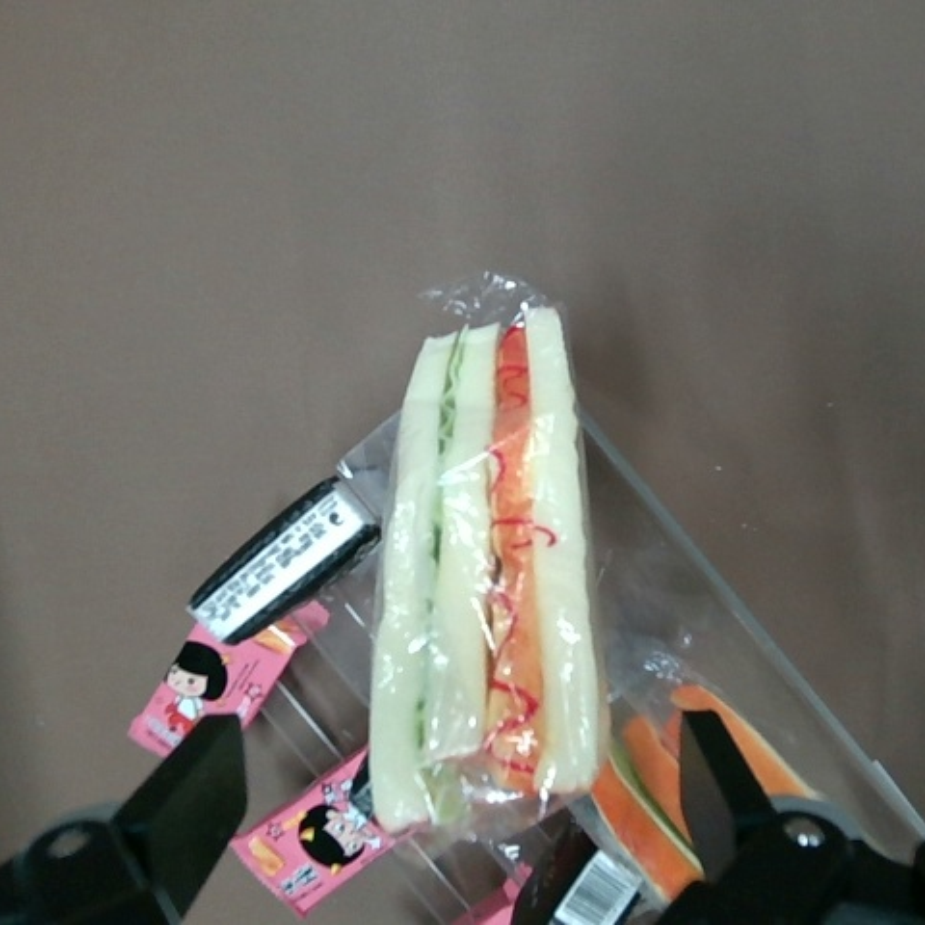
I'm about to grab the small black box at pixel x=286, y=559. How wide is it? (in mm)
Approximately 30 mm.

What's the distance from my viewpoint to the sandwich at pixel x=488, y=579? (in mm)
Approximately 177 mm.

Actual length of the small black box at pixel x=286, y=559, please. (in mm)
Approximately 77 mm.

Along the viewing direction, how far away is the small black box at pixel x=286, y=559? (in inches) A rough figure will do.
Approximately 11 in.

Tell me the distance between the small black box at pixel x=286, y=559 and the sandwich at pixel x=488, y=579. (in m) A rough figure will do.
Approximately 0.12 m.

